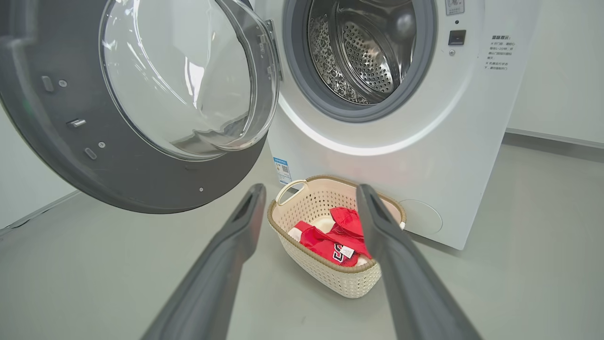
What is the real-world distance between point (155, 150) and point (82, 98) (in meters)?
0.10

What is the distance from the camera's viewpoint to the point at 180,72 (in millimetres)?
330

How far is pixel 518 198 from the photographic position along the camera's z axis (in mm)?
665

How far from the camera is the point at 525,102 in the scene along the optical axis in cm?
79.3

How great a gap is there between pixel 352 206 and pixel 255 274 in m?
0.32

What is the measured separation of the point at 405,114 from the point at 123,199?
50.4 centimetres

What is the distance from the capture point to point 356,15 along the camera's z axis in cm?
78.2

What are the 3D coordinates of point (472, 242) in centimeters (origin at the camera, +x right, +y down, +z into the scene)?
(44.2, 14.1, 58.0)

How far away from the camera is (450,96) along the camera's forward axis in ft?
1.28

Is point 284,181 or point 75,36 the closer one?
point 75,36

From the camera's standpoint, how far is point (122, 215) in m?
0.94

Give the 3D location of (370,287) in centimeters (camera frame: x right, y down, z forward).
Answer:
(15.3, 21.9, 50.3)

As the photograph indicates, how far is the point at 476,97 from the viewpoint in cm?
35.8

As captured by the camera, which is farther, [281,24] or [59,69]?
[281,24]

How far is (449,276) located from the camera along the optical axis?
0.52m

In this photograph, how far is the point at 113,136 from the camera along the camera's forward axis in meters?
0.29

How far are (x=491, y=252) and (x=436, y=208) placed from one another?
199 mm

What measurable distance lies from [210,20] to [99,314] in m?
0.74

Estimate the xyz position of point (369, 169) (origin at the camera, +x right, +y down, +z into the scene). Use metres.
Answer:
(0.167, -0.045, 0.561)

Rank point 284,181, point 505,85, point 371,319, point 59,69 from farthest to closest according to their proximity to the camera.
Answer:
1. point 284,181
2. point 371,319
3. point 505,85
4. point 59,69

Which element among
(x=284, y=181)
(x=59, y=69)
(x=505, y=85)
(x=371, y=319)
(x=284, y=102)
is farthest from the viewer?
(x=284, y=181)

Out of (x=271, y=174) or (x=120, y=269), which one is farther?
(x=271, y=174)

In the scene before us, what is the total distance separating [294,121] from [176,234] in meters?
0.56
